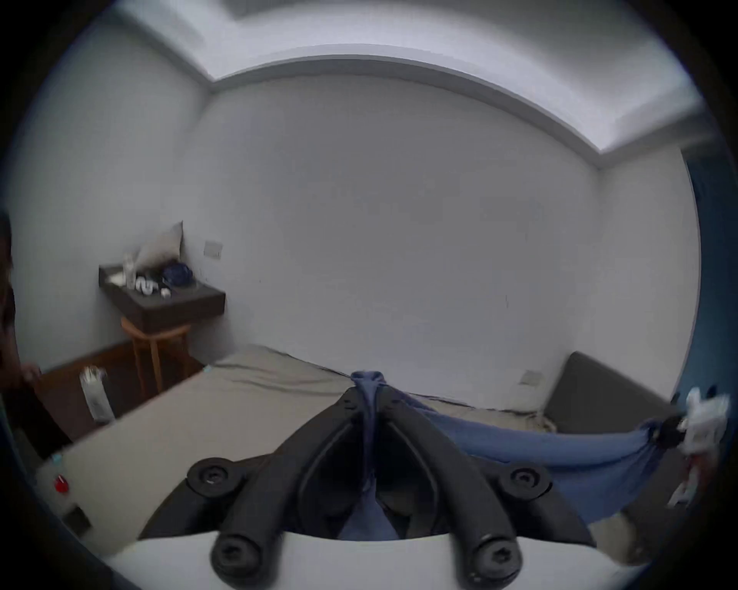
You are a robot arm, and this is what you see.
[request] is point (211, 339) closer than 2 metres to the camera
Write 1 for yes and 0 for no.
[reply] 1
